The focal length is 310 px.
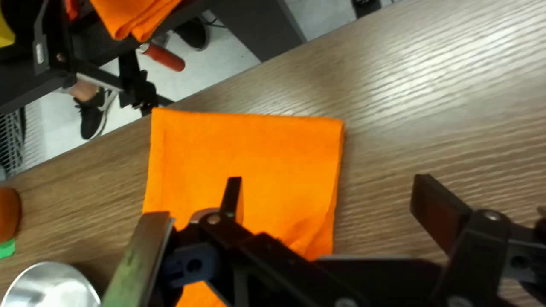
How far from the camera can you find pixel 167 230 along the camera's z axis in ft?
0.349

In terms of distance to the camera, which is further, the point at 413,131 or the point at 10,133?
the point at 10,133

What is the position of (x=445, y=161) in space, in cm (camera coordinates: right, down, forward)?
(10.6, 0.4, 19.5)

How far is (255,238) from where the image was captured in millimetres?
97

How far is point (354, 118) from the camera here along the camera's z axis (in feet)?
0.715

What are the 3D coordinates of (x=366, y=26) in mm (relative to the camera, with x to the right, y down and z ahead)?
(65, -91, 221)

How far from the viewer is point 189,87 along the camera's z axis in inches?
42.53

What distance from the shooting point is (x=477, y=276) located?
0.258 feet

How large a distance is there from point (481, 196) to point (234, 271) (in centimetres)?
16.3

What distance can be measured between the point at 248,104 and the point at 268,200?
78mm

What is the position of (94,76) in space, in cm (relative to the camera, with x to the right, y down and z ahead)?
(-17.8, -7.8, 31.0)

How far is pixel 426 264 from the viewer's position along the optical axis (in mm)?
94

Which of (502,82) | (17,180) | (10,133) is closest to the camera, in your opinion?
(502,82)

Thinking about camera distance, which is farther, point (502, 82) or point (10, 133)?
point (10, 133)

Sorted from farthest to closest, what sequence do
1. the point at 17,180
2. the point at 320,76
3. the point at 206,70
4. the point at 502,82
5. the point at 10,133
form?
the point at 10,133, the point at 206,70, the point at 17,180, the point at 320,76, the point at 502,82

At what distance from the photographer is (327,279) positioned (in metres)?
0.077

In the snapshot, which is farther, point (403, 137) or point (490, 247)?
point (403, 137)

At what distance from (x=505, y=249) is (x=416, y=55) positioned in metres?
0.151

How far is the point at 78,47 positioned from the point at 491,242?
1.165 ft

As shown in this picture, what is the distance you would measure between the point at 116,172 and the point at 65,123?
1177mm

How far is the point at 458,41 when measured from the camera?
19.9 cm

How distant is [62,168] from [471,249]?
1.096ft

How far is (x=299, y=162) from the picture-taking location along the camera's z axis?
21.8 cm
